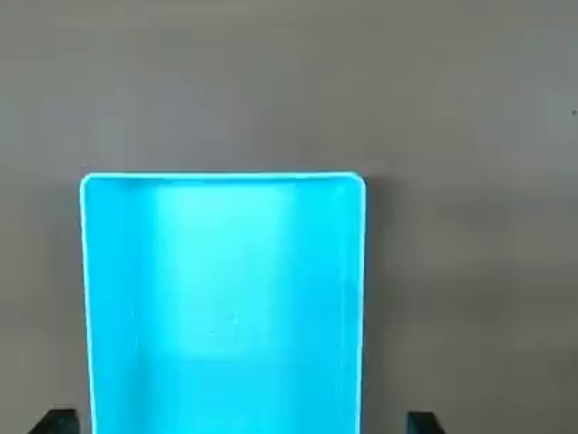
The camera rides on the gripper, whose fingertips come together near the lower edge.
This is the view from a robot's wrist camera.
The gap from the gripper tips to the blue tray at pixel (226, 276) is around 424 mm.
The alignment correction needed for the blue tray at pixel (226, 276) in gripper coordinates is 50 mm to the left and 40 mm down.
